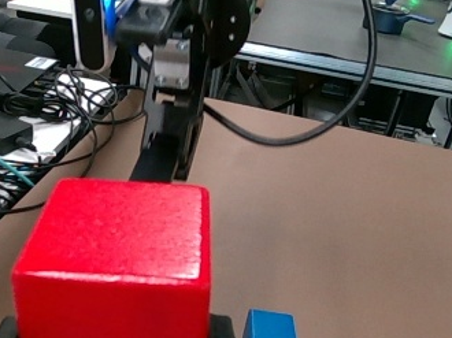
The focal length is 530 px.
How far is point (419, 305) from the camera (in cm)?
69.7
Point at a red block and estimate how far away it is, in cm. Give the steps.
Pixel: (111, 271)
Opposite edges: (14, 289), (208, 301)
Span in the image = √((208 - 14)² + (301 - 289)²) = 194 px
Real span ≈ 4.7 cm
Depth = focal length · real span / span in the image = 530 · 4.7 / 194 = 12.8 cm
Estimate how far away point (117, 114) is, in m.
1.15
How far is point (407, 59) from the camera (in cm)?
183.8
